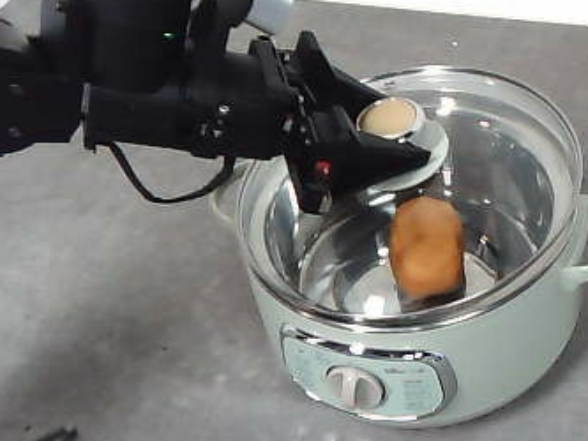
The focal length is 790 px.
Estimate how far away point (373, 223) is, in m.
0.659
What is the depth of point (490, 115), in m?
0.579
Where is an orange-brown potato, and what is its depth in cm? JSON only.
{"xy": [424, 249], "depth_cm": 56.4}
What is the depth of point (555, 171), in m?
0.546
